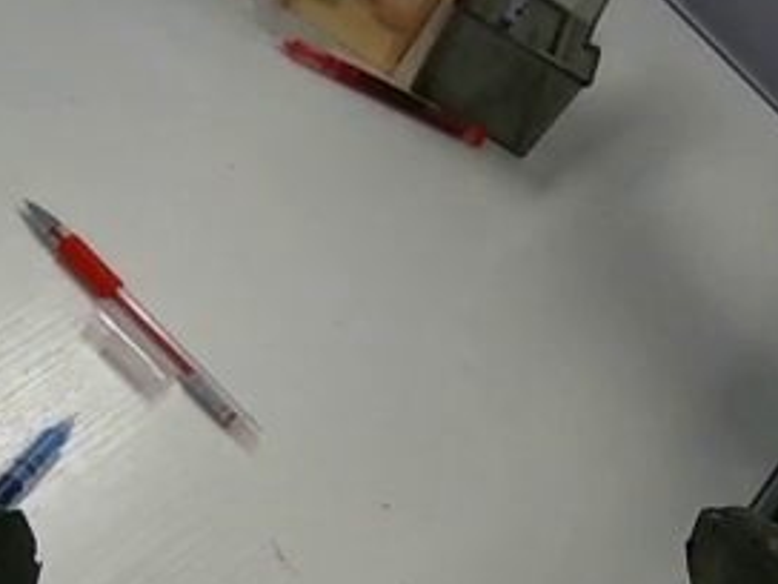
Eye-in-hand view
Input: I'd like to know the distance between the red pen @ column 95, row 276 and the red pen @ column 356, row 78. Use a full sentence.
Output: The distance of the red pen @ column 95, row 276 from the red pen @ column 356, row 78 is about 20.2 cm.
